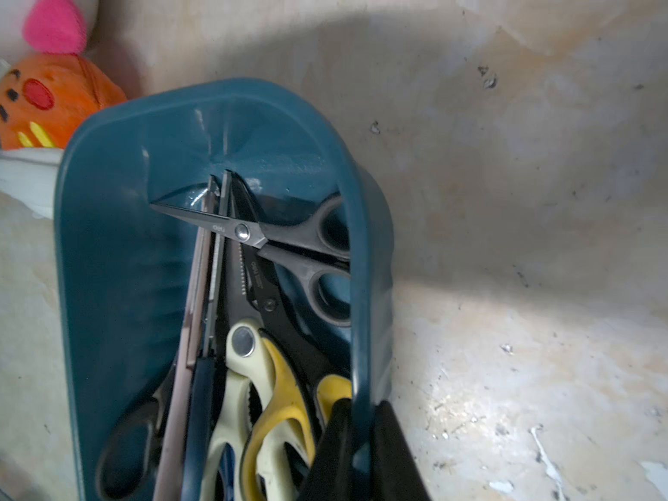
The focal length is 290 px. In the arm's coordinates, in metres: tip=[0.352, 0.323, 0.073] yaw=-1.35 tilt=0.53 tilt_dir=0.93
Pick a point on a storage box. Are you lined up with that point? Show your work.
Storage box: pixel (116, 267)
Going straight down, the gripper lands at: (389, 349)
Offset right in the image ≈ -0.135 m
Offset up in the image ≈ 0.039 m
Image right, in the arm's axes = (cos(yaw), sin(yaw)) = (cos(-1.35), sin(-1.35)) = (0.219, -0.976)
Image up, in the arm's axes = (-sin(yaw), cos(yaw)) = (0.976, 0.219)
Move = offset right × image right + offset up × image up = -0.135 × (0.219, -0.976) + 0.039 × (0.976, 0.219) = (0.008, 0.140) m
New position = tip + move = (0.352, 0.323) + (0.008, 0.140) = (0.360, 0.463) m
Length of the move = √(0.008² + 0.140²) = 0.140 m
Lined up (within 0.02 m)? 0.140 ≥ 0.02, so no
